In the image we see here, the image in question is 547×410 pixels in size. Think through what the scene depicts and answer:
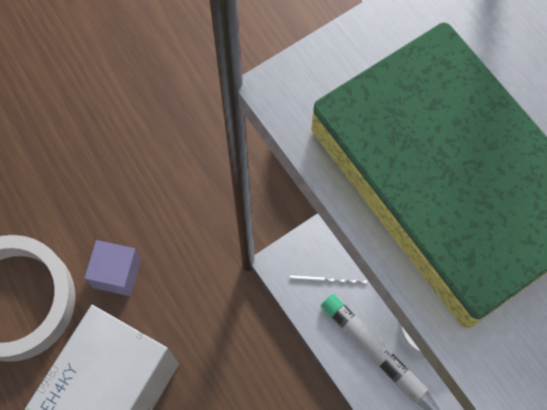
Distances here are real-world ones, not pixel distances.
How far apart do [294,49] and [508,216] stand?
12.5cm

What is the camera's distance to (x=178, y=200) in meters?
0.70

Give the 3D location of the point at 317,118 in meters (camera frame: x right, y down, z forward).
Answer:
(0.019, -0.036, 0.348)

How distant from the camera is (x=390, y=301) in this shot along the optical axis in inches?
13.81

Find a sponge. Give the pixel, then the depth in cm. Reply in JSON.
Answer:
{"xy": [445, 169], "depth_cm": 33.5}

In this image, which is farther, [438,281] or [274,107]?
[274,107]

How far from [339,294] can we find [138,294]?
0.536 ft

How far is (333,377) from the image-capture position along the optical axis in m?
0.63

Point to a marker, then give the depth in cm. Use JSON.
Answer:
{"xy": [379, 353], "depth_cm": 62.4}

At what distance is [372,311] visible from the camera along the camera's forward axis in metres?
0.65

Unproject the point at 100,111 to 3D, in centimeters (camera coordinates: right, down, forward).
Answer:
(-15.2, -8.2, 72.4)

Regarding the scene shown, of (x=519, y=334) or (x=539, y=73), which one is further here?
(x=539, y=73)

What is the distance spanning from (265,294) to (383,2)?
1.093 feet

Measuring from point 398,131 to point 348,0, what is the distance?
0.45 metres

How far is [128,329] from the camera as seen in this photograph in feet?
1.91

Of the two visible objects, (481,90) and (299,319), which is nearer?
(481,90)

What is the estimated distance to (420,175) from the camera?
33.4 cm

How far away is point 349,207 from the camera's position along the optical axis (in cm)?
35.6

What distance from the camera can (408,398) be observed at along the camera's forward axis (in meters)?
0.63
